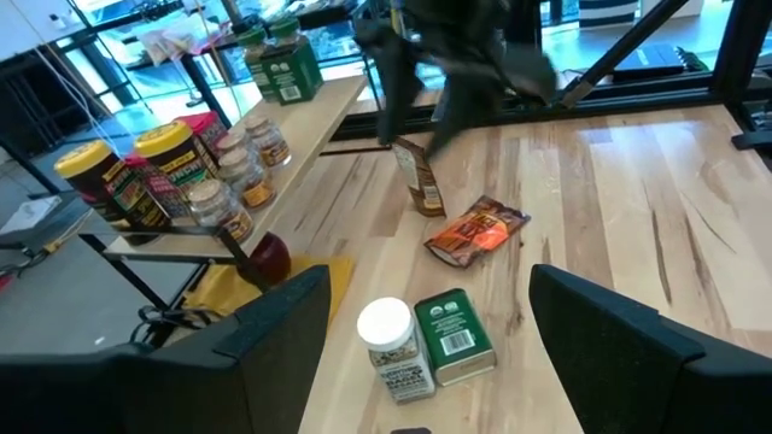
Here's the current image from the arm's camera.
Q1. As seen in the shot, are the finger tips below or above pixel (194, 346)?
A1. Above.

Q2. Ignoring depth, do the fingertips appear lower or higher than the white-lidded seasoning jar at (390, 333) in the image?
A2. Higher.

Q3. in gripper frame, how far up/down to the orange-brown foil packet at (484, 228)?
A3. Down by 12.5 centimeters.

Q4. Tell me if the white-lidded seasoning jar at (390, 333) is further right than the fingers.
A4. Nope.

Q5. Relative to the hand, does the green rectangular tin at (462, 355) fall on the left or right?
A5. Right.

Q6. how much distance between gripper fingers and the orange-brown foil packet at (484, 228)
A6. Roughly 40.7 centimeters.

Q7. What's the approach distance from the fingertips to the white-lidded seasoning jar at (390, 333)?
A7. Roughly 16.3 centimeters.

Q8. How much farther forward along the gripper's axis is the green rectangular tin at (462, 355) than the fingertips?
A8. Roughly 19.9 centimeters.

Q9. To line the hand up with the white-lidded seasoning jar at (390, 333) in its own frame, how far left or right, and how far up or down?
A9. Left by 1.0 centimeters / down by 13.4 centimeters.

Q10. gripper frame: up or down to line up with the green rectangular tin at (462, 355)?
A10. Down.

